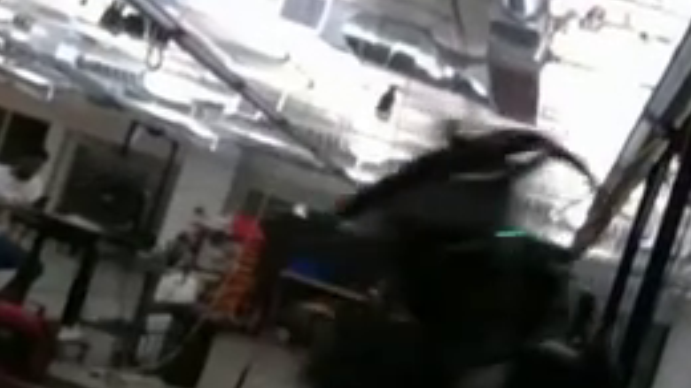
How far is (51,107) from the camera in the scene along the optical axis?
572.6 cm

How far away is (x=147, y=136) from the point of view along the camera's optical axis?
5774 mm

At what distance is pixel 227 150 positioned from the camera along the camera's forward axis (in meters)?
5.79

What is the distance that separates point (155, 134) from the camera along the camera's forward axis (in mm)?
5788

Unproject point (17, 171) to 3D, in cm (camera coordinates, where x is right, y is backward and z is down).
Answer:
(-194.1, -544.7, -11.5)

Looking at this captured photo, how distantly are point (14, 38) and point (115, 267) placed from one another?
1.54 m

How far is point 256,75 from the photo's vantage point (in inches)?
228.78

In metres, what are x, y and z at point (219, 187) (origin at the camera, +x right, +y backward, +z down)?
(-0.796, -5.739, -0.028)

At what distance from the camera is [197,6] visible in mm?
5764

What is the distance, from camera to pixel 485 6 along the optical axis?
16.578 ft

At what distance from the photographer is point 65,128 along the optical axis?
567.7 centimetres

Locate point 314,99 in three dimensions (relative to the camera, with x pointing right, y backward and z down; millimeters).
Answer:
(-179, -5780, -599)

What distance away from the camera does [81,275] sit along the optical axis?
221.92 inches
